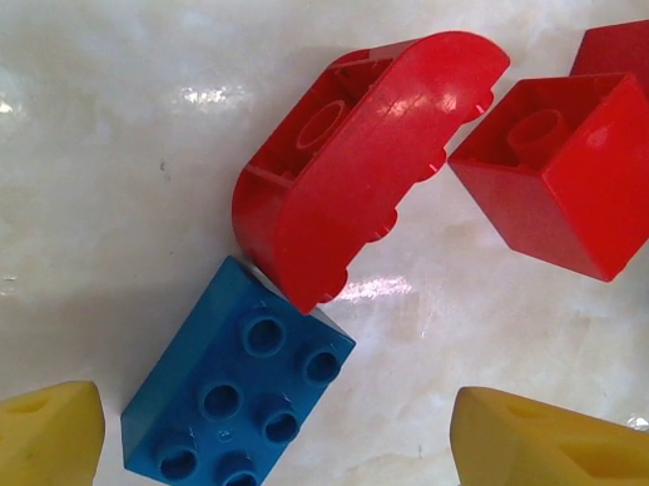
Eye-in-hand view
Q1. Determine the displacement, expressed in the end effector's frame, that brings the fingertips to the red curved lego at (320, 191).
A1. Right 0.3 in, then up 1.6 in, then forward 0.5 in.

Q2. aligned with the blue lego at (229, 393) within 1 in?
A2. Yes.

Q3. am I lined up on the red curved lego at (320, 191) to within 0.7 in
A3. No.

